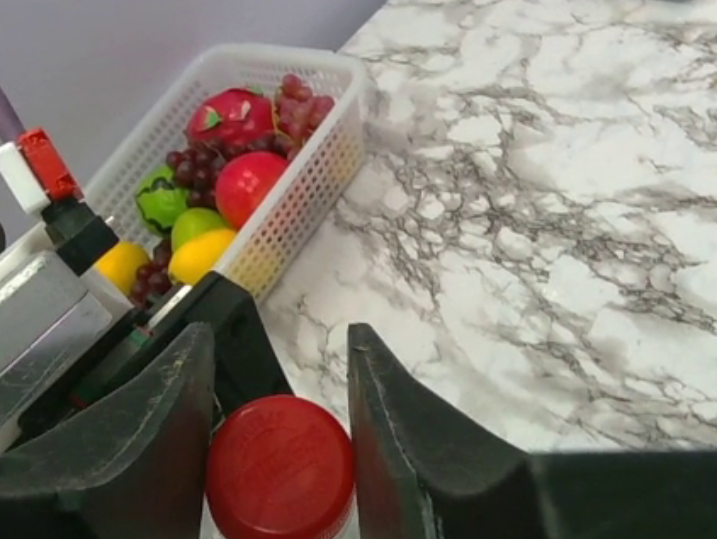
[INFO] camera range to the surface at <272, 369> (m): 0.233
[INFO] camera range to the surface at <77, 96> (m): 0.694
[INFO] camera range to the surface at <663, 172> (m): 0.547
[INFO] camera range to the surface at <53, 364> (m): 0.150
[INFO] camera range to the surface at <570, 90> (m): 0.637
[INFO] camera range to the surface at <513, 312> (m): 0.533
